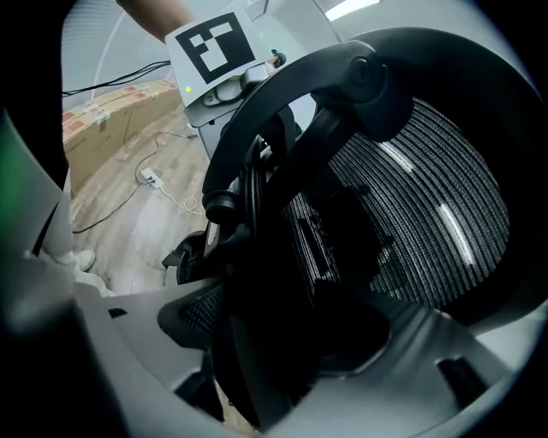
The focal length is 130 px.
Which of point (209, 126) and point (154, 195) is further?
point (154, 195)

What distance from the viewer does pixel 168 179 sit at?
1.039m

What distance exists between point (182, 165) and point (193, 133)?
78.2 centimetres

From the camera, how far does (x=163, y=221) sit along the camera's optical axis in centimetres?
86.6

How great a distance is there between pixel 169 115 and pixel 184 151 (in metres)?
0.881

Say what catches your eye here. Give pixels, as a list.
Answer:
- mesh (410, 221)

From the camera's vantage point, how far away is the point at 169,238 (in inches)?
33.67

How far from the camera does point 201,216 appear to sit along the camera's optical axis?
1.179 meters

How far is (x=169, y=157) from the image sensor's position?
114.1 centimetres

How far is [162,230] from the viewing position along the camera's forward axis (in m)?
0.830

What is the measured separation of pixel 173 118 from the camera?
4.575 ft

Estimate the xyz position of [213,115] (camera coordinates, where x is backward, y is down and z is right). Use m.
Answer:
(-0.124, -0.121, -0.073)

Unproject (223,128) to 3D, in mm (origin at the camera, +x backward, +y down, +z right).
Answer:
(-135, -107, -63)

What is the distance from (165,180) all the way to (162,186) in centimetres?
9.3

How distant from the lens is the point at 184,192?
3.732 feet

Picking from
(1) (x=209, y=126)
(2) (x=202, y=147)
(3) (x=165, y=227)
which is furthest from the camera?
(2) (x=202, y=147)

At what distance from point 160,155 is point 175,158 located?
0.171m
